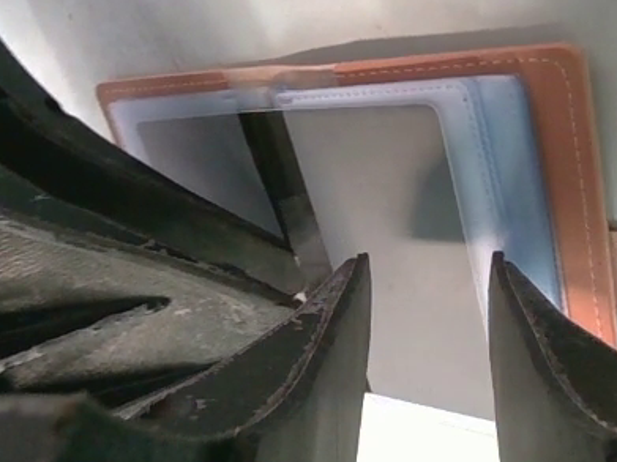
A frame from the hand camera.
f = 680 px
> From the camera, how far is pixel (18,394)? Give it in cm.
17.4 cm from the camera.
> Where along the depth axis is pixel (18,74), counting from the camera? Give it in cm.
18.7 cm from the camera.
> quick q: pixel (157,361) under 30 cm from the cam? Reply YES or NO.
YES
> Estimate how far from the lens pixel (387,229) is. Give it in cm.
Depth: 17.6 cm.
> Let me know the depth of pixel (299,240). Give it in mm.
Depth: 198 mm.
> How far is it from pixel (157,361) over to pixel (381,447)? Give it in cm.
About 9.5 cm.
